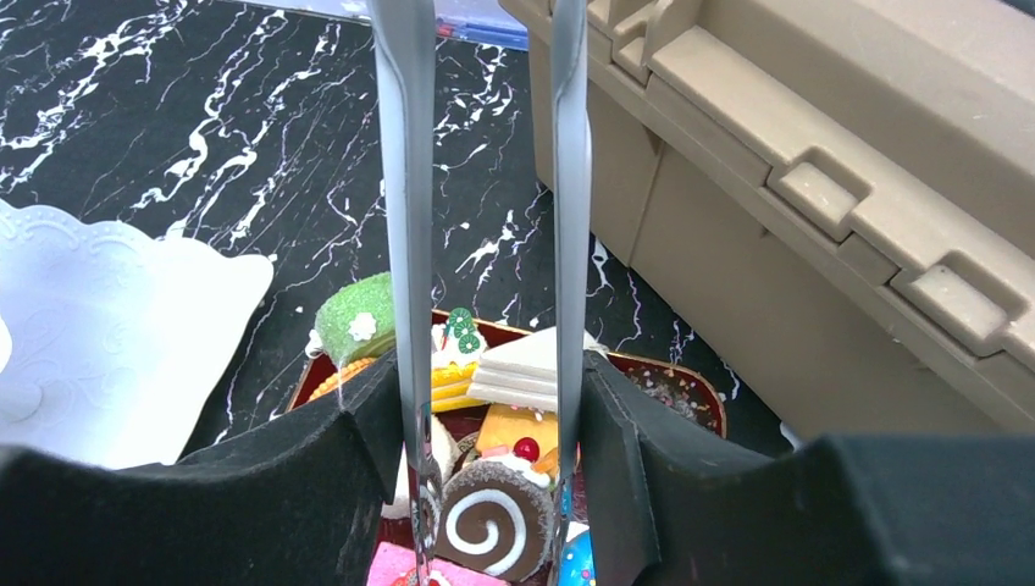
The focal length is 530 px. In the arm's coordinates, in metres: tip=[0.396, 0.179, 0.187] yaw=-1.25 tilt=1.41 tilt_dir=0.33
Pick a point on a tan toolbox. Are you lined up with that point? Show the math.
Tan toolbox: pixel (813, 125)
Where the gripper would land if lowered straight down: (509, 465)
Offset right in the image: about 0.104 m
Offset up in the image: about 0.071 m
Image right, in the arm's axes = (cos(yaw), sin(yaw)) = (cos(-1.25), sin(-1.25)) = (0.315, -0.949)
Image up, in the arm's axes = (-sin(yaw), cos(yaw)) = (0.949, 0.315)
Move = offset right * image right + offset up * image up = 0.104 * (0.315, -0.949) + 0.071 * (0.949, 0.315) = (0.100, -0.076) m
New position = tip + move = (0.396, 0.179) + (0.100, -0.076) = (0.496, 0.103) m
Length of the move = sqrt(0.100^2 + (-0.076)^2) = 0.126 m
Lined up (within 0.02 m)? 0.126 >= 0.02, so no
